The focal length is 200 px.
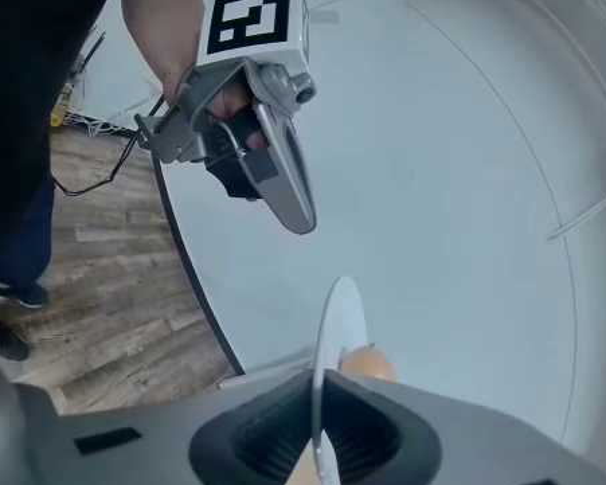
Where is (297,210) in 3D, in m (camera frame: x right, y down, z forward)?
(-0.005, -0.027, 0.173)

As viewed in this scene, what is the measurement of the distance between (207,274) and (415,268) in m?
1.171

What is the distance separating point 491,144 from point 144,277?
6.359 ft

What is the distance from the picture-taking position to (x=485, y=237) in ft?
2.411

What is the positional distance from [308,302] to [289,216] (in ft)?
2.936

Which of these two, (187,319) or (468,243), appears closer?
(468,243)

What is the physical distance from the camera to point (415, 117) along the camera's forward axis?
0.860 meters

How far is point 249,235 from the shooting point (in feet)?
3.651

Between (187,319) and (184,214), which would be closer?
(187,319)

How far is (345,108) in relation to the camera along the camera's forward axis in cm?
96.5

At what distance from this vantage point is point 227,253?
1155 millimetres

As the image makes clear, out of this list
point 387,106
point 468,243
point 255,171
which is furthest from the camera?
point 387,106

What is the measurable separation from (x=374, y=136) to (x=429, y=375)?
125.4 cm

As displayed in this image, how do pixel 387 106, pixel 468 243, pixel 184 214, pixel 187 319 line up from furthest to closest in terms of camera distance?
pixel 184 214, pixel 187 319, pixel 387 106, pixel 468 243

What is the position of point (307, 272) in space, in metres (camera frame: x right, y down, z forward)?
(0.019, 0.148, 1.010)

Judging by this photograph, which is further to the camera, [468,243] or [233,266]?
[233,266]

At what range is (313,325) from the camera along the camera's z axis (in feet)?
3.278

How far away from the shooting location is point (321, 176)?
99.2cm

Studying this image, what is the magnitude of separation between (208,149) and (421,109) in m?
1.118

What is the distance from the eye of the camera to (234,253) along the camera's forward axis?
1140 mm

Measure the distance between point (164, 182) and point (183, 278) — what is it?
0.715 m

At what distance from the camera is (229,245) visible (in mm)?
1153

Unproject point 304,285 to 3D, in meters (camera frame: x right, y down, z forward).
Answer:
(0.005, 0.218, 1.015)
